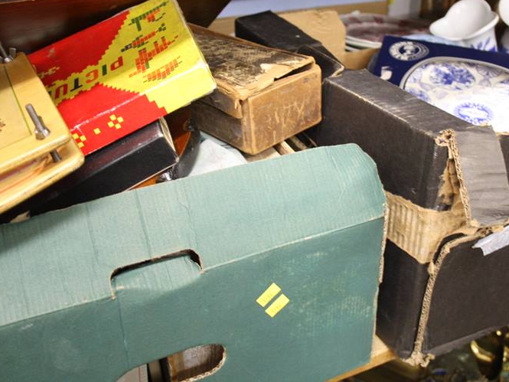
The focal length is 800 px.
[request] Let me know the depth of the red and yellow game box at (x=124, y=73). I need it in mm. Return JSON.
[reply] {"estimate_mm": 781}
